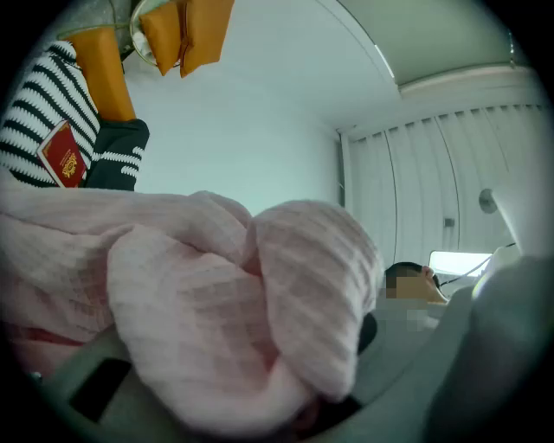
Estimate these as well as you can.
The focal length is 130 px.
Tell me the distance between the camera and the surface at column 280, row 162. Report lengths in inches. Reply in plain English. About 45.7 in.
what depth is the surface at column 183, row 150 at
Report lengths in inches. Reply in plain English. The depth is 27.5 in.
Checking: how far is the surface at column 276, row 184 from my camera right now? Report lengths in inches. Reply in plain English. The camera is 45.1 in from the surface at column 276, row 184.
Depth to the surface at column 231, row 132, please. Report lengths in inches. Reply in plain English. Around 34.4 in.
